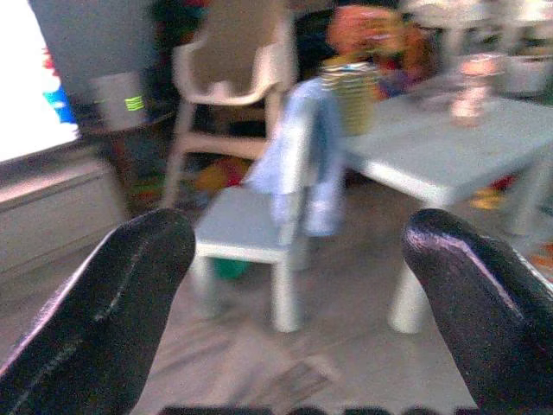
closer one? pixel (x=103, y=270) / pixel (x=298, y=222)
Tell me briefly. Out of pixel (x=103, y=270) and pixel (x=298, y=222), closest to the camera is pixel (x=103, y=270).
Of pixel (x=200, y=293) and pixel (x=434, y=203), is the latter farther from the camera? No.
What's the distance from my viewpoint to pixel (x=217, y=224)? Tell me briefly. In camera coordinates, pixel (x=217, y=224) has a depth of 0.944 m.
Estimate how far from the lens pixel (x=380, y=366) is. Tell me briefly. Pixel (x=380, y=366) sits 0.889 m from the camera.
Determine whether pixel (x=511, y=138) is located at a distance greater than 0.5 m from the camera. Yes.
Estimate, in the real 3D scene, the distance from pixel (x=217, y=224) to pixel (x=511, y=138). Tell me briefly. The segment joining pixel (x=217, y=224) and pixel (x=511, y=138) has a length of 0.857 m.
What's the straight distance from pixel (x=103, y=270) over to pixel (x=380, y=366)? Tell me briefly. The distance separating pixel (x=103, y=270) and pixel (x=380, y=366) is roughly 0.957 m.
